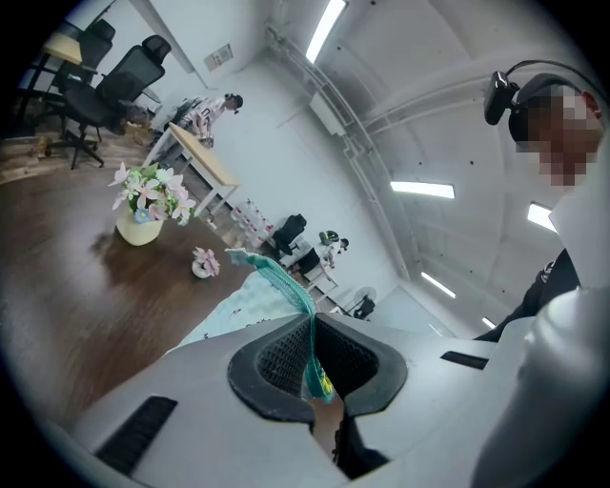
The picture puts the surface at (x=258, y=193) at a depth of 3.1 meters.
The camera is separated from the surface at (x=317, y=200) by 3.4 meters.
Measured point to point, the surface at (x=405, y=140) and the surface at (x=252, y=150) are 3.2 meters apart.
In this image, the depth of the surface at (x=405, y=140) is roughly 2.2 meters.
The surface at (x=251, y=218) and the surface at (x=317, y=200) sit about 1.6 meters from each other.
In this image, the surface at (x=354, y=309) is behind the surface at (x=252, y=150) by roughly 2.2 meters.
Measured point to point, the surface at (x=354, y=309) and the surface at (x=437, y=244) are 3.5 meters apart.
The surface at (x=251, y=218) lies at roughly 3.0 meters from the camera.
